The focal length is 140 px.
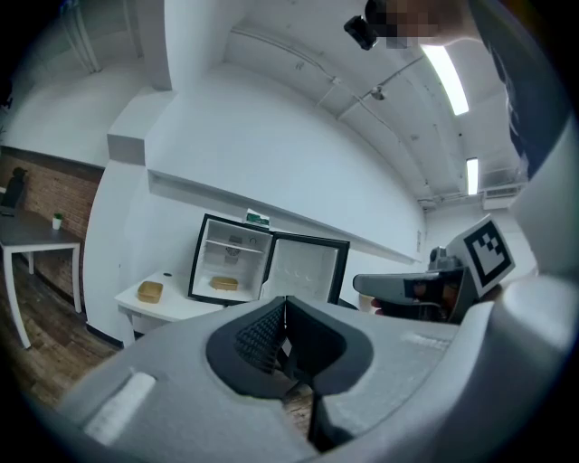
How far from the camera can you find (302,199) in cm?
123.7

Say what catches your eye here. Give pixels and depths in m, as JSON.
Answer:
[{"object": "tan container", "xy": [224, 282], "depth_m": 0.792}]

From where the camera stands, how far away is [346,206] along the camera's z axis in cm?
150.3

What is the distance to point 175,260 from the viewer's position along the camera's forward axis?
88.3 centimetres

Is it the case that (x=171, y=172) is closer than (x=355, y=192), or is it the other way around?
(x=171, y=172)

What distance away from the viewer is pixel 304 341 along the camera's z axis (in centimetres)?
7.8

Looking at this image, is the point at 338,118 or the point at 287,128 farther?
the point at 338,118

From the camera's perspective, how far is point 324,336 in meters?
0.063

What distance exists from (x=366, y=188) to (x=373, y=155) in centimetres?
74.5

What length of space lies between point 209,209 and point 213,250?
0.386 m

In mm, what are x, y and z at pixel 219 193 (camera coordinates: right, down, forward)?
(-585, -306, 1057)

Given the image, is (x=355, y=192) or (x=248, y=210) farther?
(x=355, y=192)

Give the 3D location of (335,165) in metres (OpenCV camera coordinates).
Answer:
(0.539, -0.752, 1.461)

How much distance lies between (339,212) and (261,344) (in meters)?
1.515

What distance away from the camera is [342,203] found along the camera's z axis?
1.471 meters

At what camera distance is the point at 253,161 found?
3.423 ft

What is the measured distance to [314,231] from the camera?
144.9 centimetres

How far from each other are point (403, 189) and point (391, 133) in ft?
4.494
